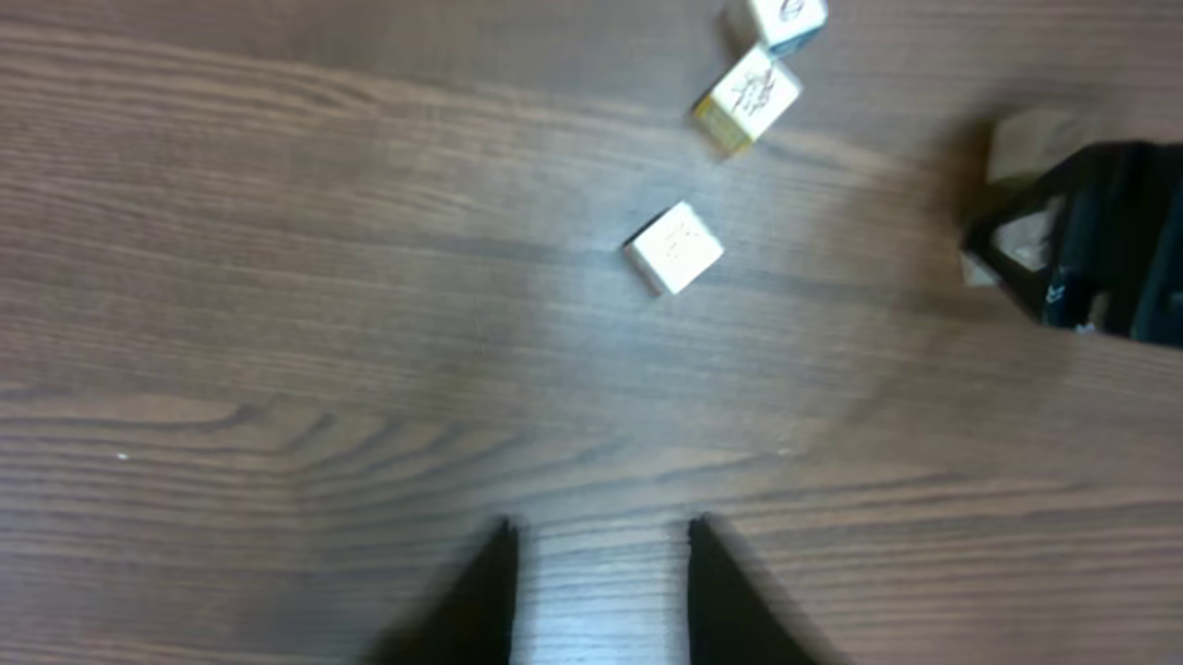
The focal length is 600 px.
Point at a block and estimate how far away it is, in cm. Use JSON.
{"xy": [675, 248], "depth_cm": 26.6}
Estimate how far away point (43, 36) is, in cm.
26.8
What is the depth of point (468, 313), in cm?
29.0
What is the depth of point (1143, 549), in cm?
32.7
